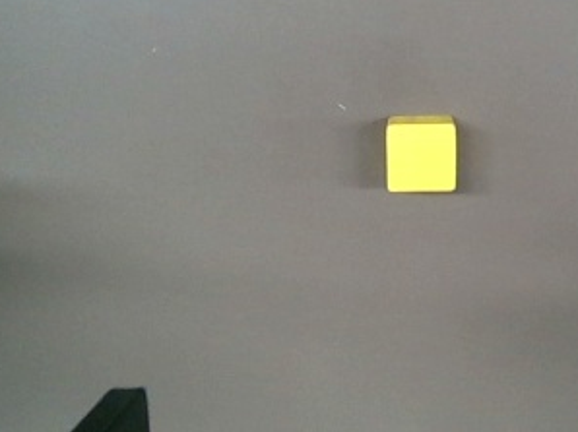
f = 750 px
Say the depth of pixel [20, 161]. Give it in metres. 0.634 meters.
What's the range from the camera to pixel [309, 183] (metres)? 0.599 meters.
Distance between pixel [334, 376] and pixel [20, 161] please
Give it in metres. 0.304 meters.
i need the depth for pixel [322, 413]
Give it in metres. 0.649 meters.
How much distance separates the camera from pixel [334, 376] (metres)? 0.639 meters.
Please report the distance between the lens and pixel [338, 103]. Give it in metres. 0.579 meters.
